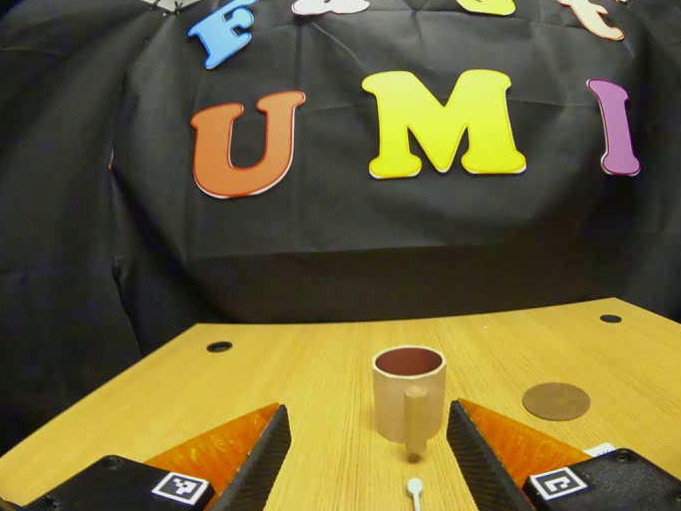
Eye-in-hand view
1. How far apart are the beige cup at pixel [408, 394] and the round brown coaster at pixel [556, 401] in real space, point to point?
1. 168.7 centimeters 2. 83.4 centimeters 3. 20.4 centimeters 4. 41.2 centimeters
3. 20.4 centimeters
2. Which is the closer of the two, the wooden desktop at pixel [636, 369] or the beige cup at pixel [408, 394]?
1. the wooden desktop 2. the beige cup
2. the beige cup
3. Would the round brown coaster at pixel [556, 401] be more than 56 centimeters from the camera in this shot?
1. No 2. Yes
1. No
